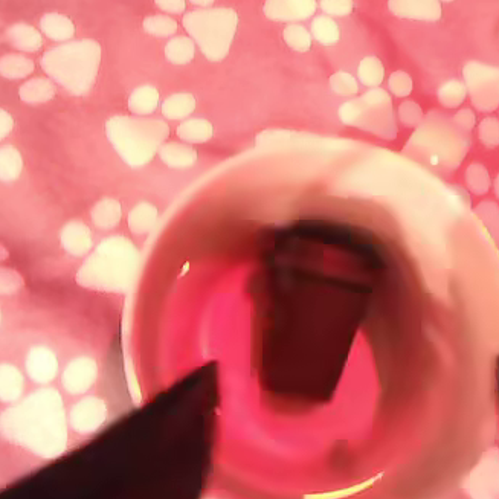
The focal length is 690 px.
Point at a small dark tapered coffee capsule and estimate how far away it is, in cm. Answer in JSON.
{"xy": [312, 312], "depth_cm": 18.8}
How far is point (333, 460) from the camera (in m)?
0.193
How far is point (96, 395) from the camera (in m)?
0.202
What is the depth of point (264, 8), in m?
0.246
